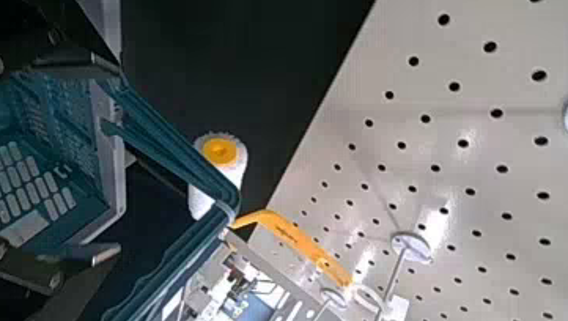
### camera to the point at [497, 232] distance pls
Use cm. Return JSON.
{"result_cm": 25.4}

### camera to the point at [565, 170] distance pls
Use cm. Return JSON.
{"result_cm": 20.6}

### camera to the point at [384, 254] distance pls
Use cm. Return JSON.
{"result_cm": 33.7}

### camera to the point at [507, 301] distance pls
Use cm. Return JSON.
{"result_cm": 28.9}

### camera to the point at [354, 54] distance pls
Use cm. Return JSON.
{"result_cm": 23.3}

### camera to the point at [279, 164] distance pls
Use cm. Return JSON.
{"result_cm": 37.4}

